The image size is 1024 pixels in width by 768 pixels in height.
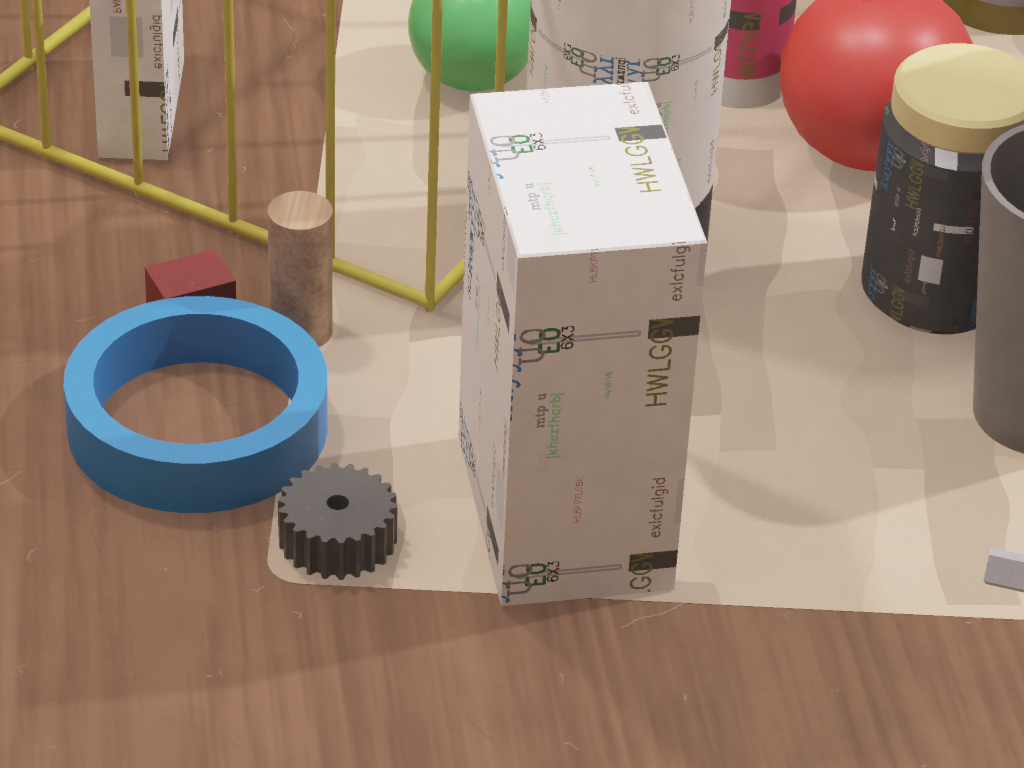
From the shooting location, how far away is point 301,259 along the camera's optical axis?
1.21 metres

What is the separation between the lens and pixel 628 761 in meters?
1.07

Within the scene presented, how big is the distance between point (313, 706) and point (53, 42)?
414 millimetres

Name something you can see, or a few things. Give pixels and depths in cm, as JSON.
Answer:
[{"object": "gear", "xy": [337, 521], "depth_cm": 113.2}]

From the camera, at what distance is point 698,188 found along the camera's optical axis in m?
1.24

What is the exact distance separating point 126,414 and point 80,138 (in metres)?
0.18

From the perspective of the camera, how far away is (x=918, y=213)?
1217 mm

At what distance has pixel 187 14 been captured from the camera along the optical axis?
1413mm

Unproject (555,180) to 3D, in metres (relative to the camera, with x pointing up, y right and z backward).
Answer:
(0.068, 0.014, -1.060)

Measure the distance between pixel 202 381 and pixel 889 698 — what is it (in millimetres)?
296

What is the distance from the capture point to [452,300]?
49.65 inches

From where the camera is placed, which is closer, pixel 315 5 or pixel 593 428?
pixel 593 428

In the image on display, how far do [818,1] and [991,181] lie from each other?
0.653 ft

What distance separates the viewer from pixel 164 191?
1299 millimetres

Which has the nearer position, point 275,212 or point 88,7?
point 275,212

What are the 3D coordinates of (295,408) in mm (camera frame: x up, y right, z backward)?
(-9, -80, -1169)

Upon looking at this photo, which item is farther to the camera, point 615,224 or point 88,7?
point 88,7

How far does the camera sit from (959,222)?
3.982ft
